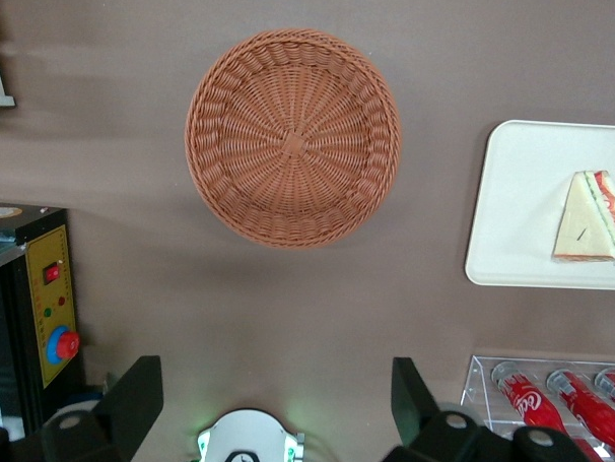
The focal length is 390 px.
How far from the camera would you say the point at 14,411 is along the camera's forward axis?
0.566 m

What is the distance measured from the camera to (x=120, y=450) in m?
0.114

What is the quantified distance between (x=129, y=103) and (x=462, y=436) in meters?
0.605

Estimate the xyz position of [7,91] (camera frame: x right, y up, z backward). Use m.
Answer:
(-0.427, 0.198, -0.563)

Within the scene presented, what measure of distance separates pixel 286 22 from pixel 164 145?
247 millimetres

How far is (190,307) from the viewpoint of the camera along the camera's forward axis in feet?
2.182

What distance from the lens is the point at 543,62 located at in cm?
56.2

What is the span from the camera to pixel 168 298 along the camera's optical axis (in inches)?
25.99

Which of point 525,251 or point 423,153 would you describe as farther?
point 525,251

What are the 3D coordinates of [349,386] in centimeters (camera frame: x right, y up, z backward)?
(7.8, -28.6, -71.7)

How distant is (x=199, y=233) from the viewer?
24.70 inches

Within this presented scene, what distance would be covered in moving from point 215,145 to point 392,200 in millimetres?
280

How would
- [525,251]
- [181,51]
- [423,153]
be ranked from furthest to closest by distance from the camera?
[525,251]
[423,153]
[181,51]

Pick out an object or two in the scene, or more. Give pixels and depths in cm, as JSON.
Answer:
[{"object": "sandwich", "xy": [592, 218], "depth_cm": 57.0}, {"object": "tray", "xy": [530, 206], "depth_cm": 62.3}]

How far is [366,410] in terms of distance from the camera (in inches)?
28.90

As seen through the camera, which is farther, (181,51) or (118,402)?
(181,51)

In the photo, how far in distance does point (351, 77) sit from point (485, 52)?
0.200 metres

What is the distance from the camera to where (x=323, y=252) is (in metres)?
0.641
